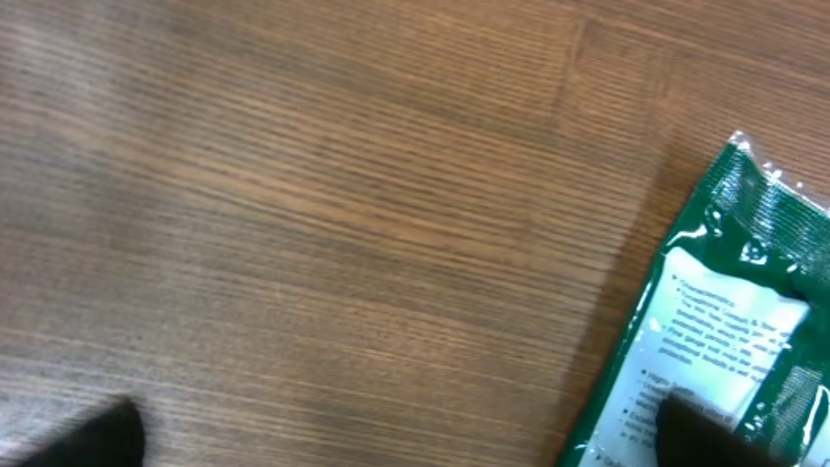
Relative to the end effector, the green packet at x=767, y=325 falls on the right.
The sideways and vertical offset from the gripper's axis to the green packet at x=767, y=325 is 0.131 metres right and 0.034 metres down.
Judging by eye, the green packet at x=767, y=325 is 0.180 metres from the camera.
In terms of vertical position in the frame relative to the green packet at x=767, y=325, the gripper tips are further down.
